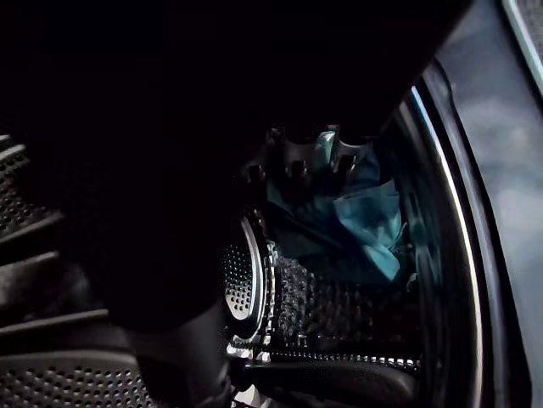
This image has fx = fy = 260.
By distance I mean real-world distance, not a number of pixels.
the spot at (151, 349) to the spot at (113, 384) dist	24.0 cm
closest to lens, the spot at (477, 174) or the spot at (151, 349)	The spot at (151, 349)
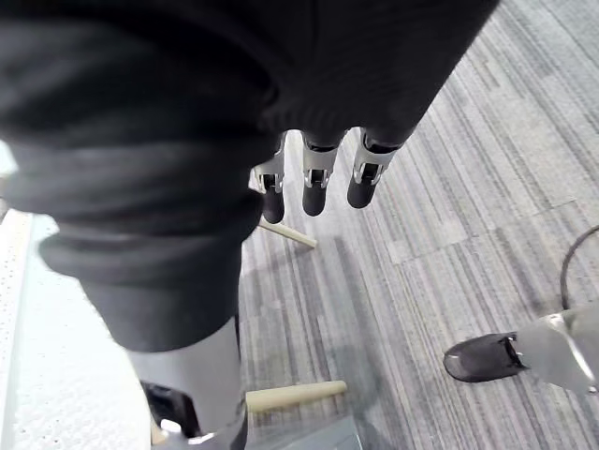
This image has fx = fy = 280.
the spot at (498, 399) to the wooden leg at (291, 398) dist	36.0 cm
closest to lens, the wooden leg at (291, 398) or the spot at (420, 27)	The spot at (420, 27)
